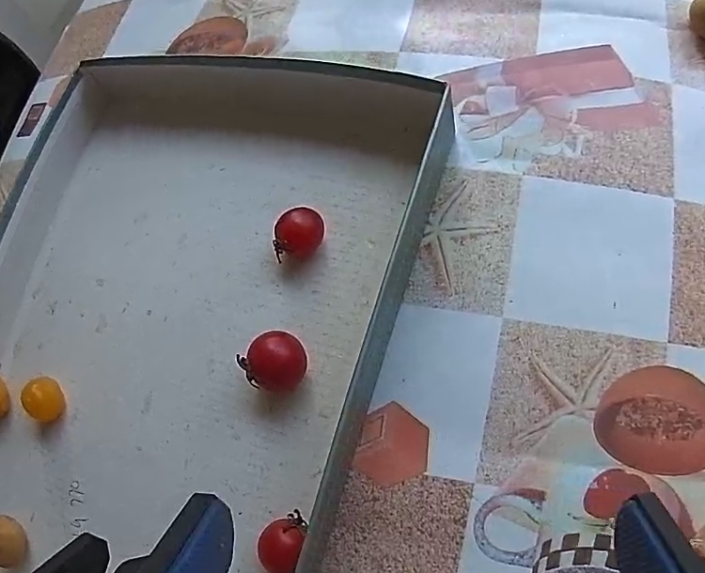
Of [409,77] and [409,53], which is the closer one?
[409,77]

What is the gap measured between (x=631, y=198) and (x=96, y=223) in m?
0.25

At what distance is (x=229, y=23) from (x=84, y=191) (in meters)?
0.12

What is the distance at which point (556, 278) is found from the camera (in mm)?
215

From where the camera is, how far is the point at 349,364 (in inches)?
8.74

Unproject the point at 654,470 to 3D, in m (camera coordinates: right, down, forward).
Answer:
(0.110, 0.066, 0.183)

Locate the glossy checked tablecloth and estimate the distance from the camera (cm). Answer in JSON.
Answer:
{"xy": [586, 264], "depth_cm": 21.4}

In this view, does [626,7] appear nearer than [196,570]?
No

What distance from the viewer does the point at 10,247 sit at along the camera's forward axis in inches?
10.51

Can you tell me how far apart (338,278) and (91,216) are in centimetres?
14.4

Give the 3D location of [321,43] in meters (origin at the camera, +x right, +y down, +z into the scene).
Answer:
(-0.018, -0.127, 0.283)

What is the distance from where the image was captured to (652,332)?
0.20 metres

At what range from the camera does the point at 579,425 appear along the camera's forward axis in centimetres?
19.5

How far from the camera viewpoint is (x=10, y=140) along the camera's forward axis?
1.099 ft

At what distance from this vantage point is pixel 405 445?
0.21 metres

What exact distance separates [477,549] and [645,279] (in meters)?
0.12

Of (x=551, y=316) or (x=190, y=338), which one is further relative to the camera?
(x=190, y=338)

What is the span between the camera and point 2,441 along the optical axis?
10.04 inches
